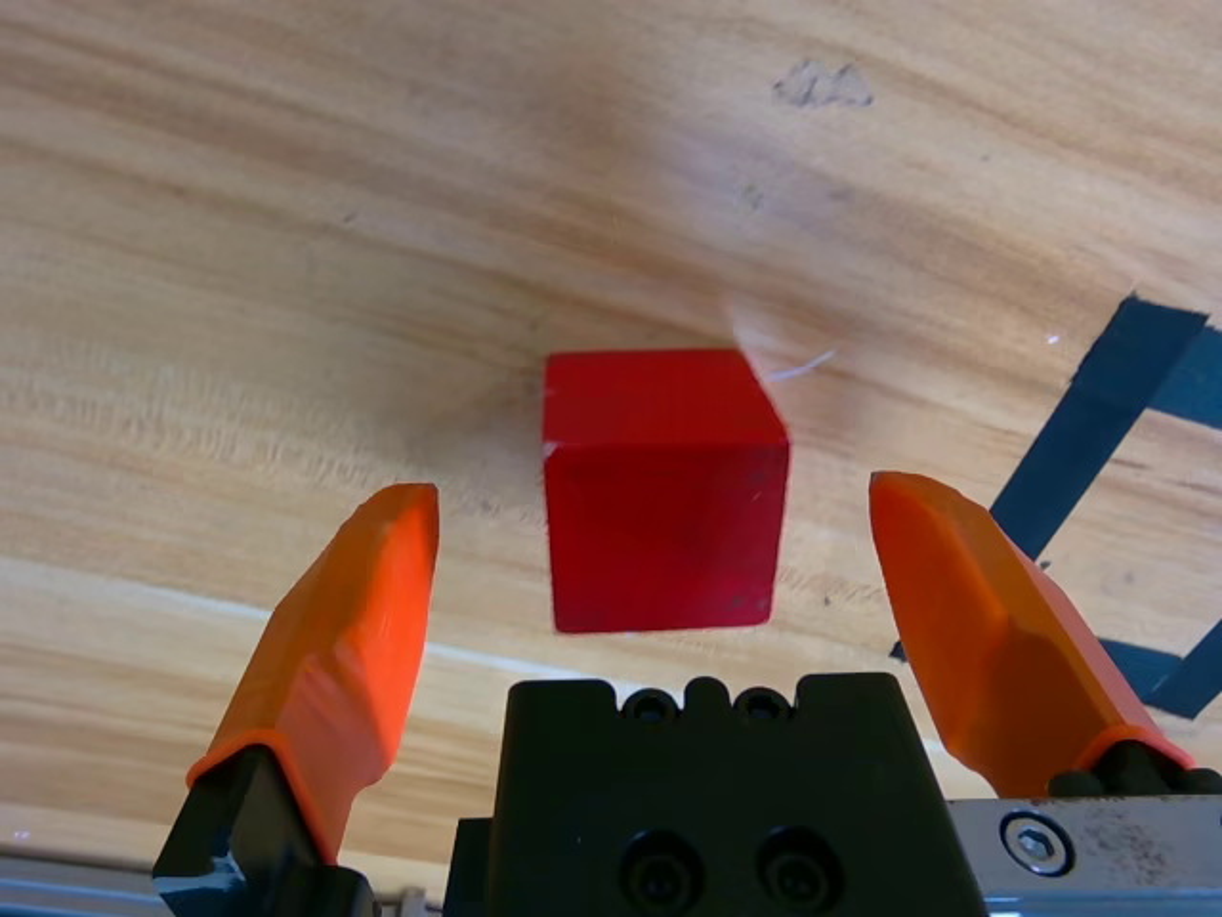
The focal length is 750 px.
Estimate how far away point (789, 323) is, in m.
0.152
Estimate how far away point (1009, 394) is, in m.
0.162
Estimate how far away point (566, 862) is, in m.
0.060
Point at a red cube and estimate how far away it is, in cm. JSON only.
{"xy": [663, 440], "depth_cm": 11.8}
